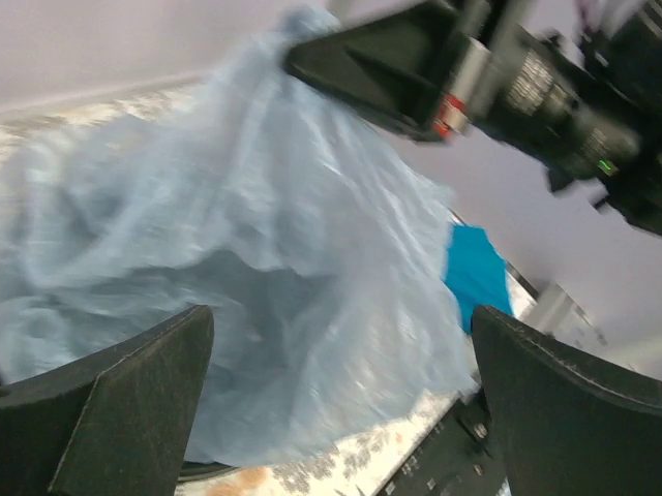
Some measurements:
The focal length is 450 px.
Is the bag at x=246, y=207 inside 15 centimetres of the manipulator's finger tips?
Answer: Yes
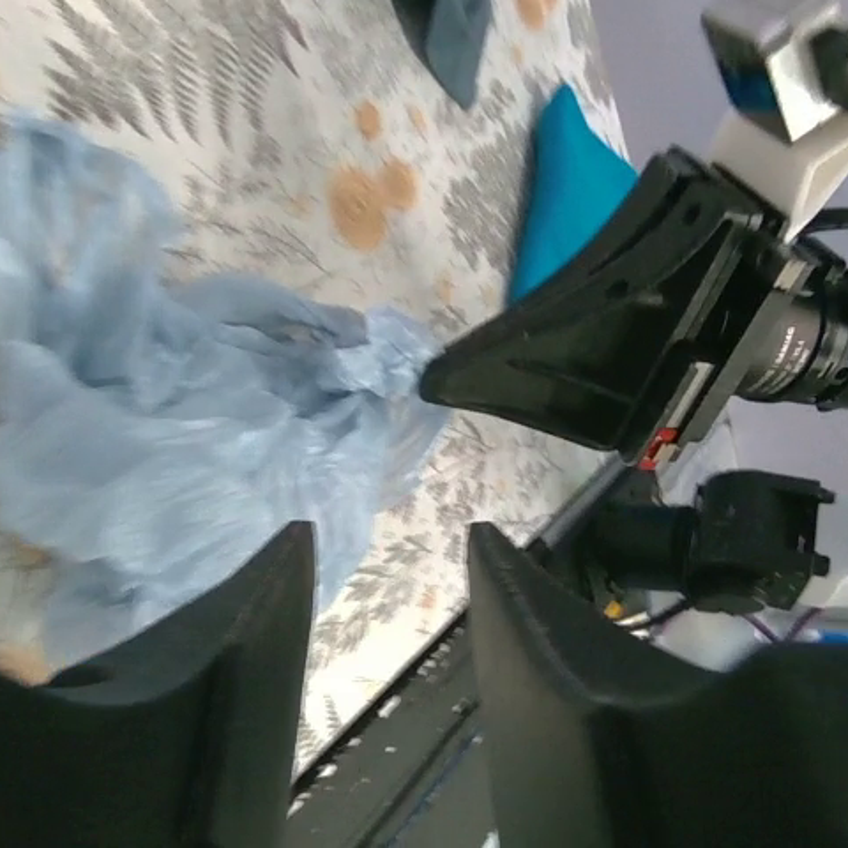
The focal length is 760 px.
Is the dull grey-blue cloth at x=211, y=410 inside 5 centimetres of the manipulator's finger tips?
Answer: No
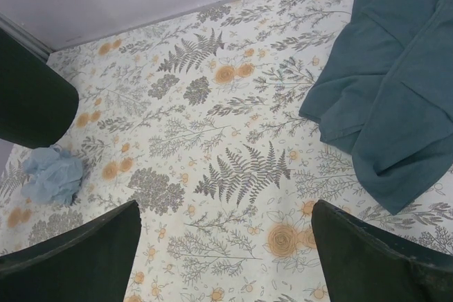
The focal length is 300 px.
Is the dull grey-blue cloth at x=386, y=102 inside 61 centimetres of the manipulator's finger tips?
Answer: Yes
